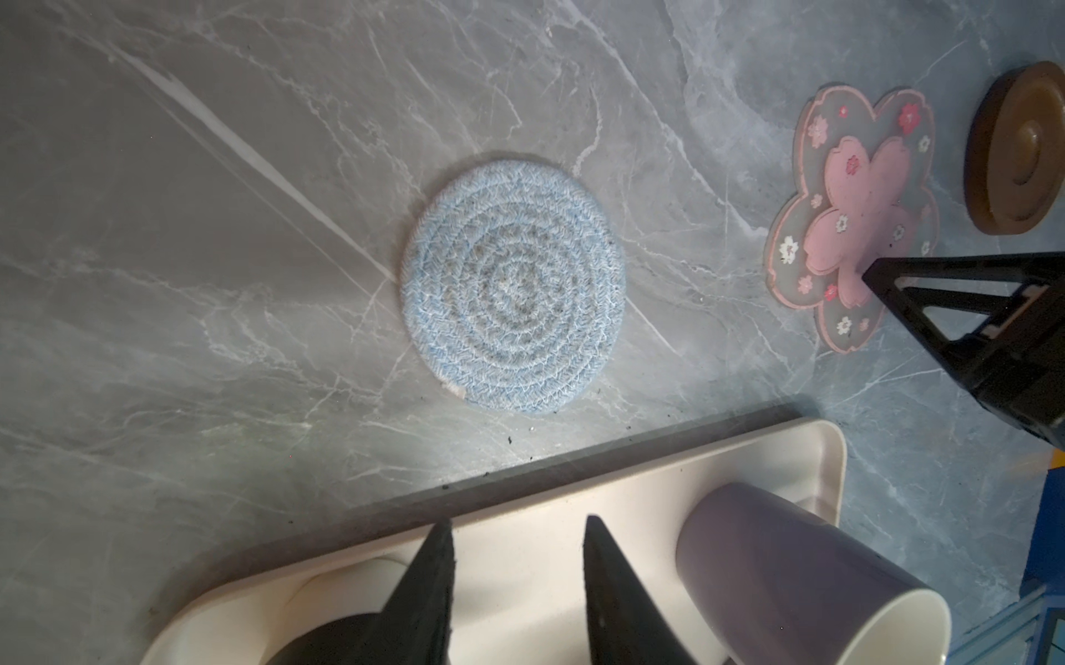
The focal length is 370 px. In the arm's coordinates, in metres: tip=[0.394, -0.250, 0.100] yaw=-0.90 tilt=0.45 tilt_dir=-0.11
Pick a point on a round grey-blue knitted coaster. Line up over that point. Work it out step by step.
Round grey-blue knitted coaster: at (512, 287)
Going straight down, the gripper lands at: (457, 415)
Error right in the image ≈ 0.025 m
Error up in the image ≈ 0.056 m
Image right, in the arm's axes = (cos(yaw), sin(yaw)) = (cos(-0.90), sin(-0.90)) = (0.622, -0.783)
Image up, in the arm's axes = (-sin(yaw), cos(yaw)) = (0.783, 0.622)
Move = error right * image right + error up * image up = 0.025 * (0.622, -0.783) + 0.056 * (0.783, 0.622) = (0.059, 0.015) m
New position = tip + move = (0.394, -0.250) + (0.059, 0.015) = (0.453, -0.235) m
Distance to move = sqrt(0.059^2 + 0.015^2) = 0.061 m
Lined up before moving (within 0.02 m)? 0.061 >= 0.02, so no
